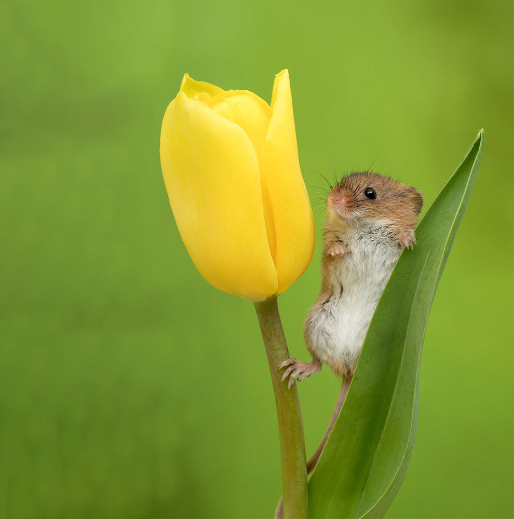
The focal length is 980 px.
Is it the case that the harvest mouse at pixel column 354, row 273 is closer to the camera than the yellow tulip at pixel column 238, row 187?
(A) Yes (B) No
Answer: (B) No
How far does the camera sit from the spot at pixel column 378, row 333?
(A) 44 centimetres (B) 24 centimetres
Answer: (B) 24 centimetres
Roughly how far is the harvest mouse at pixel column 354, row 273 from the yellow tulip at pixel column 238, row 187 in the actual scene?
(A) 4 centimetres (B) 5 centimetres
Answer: (B) 5 centimetres
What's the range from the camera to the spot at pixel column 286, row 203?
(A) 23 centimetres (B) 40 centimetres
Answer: (A) 23 centimetres
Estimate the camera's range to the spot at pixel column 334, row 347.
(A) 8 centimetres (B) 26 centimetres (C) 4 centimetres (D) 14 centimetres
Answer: (B) 26 centimetres
